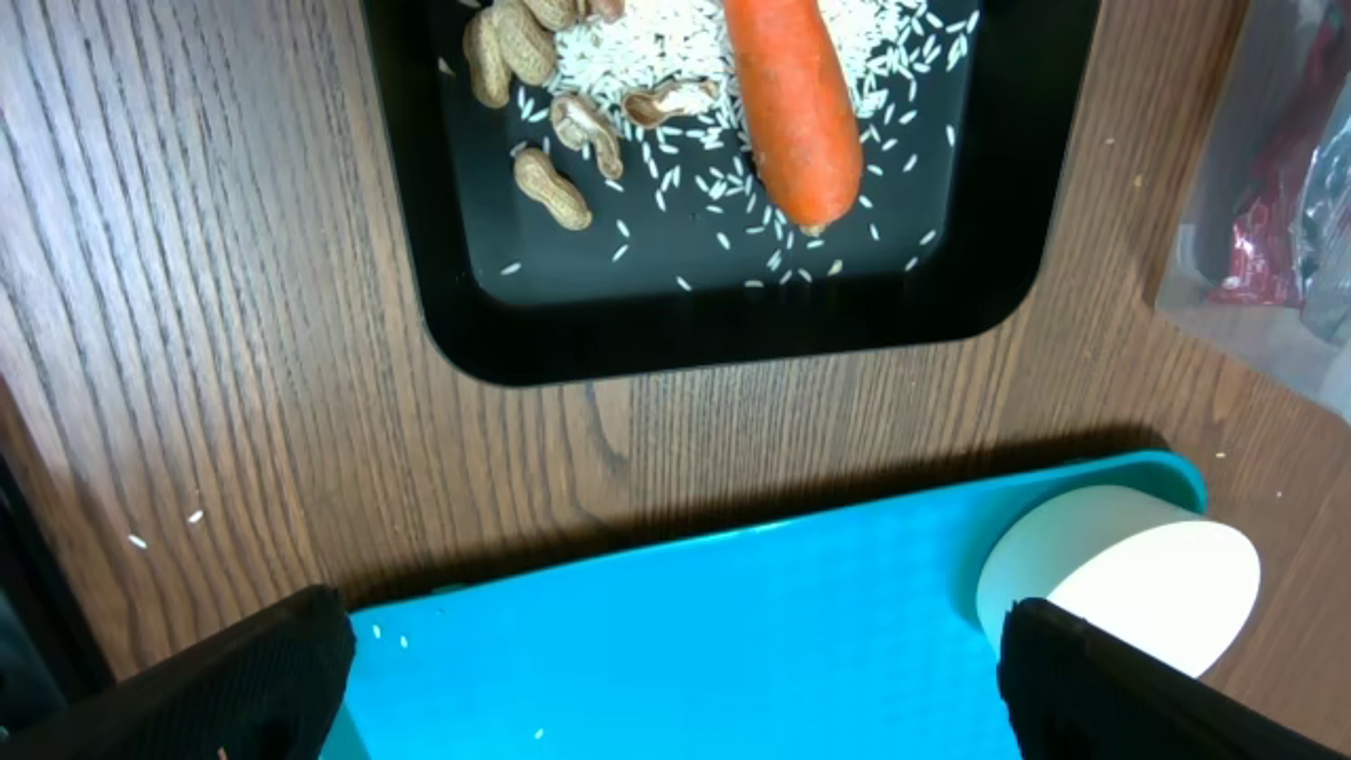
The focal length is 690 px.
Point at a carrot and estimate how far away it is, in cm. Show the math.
Position in the image: (794, 91)
Endpoints: (748, 119), (848, 99)
Size in the image = √((848 - 748)² + (119 - 99)²) = 102 px
True size ≈ 2.8 cm
Depth = focal length × true size / size in the image = 690 × 2.8 / 102 = 18.9 cm
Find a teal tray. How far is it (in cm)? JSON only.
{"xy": [775, 640], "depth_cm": 32.2}
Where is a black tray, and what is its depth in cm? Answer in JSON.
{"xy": [598, 317], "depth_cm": 22.9}
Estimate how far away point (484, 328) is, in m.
0.215
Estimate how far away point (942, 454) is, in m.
0.295
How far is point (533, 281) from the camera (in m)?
0.224
